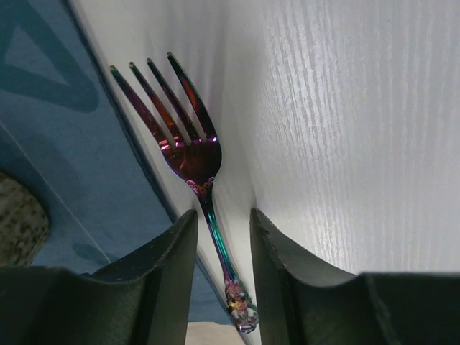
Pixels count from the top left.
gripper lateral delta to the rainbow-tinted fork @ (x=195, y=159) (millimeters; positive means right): -12
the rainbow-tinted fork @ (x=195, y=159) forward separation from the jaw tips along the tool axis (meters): 0.008
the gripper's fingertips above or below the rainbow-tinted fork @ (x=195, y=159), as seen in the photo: below
